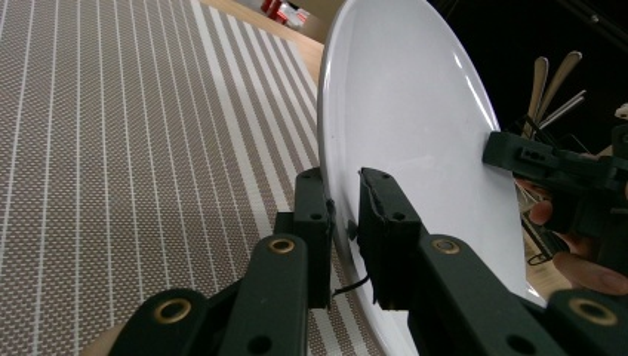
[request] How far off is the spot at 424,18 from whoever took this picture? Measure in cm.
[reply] I'd say 19.1 centimeters.
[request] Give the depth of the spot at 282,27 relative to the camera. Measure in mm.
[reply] It's 469 millimeters away.
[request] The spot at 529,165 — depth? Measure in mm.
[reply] Depth: 217 millimeters.
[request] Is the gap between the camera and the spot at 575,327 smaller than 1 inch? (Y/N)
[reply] N
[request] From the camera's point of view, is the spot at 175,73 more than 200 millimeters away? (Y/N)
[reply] Y
